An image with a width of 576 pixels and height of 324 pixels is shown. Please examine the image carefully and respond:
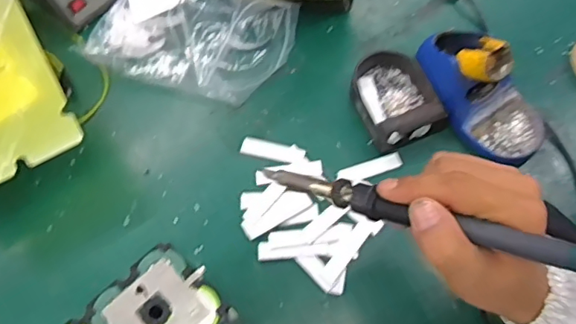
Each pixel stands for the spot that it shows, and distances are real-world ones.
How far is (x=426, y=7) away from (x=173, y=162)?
33.4 cm

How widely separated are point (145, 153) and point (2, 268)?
169mm

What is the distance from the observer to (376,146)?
0.522m

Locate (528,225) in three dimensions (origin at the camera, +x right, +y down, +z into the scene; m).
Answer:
(0.131, 0.034, 0.276)

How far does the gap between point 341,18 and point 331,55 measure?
55mm

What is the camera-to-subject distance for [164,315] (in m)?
0.343

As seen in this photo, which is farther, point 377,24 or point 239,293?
point 377,24

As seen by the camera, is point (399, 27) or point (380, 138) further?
point (399, 27)

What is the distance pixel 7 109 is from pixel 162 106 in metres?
0.141

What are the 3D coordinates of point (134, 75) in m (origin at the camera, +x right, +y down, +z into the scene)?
(-0.165, -0.093, 0.571)

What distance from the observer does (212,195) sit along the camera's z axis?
51.7cm

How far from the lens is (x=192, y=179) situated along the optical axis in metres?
0.525

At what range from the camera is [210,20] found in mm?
523

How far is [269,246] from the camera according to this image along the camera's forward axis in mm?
490

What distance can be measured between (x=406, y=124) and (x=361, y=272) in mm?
147

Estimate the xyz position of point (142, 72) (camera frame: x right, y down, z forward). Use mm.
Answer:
(-157, -97, 572)

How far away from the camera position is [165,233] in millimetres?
501

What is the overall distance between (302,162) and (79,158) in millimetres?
226

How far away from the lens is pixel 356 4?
0.607 metres

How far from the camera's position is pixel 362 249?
48.6 cm

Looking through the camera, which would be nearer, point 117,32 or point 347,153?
point 347,153
